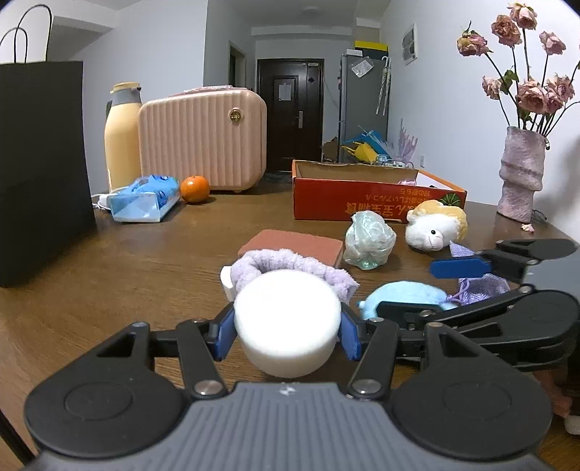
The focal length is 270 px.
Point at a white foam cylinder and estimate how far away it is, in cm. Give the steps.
Location: (286, 322)
Edge pixels: (234, 323), (340, 323)
Size in the image = 340 − 234 = 106 px
True size ≈ 5.2 cm
Depth = focal length × true size ÷ size in the image = 270 × 5.2 ÷ 106 = 13.2 cm
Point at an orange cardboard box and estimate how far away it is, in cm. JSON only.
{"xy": [363, 203], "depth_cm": 43.8}
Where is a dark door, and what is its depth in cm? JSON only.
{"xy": [290, 112], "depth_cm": 446.7}
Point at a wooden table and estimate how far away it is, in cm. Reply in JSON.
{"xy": [145, 261], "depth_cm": 31.4}
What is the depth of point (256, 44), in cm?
391.3
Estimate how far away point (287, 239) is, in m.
0.303
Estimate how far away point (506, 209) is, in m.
0.538
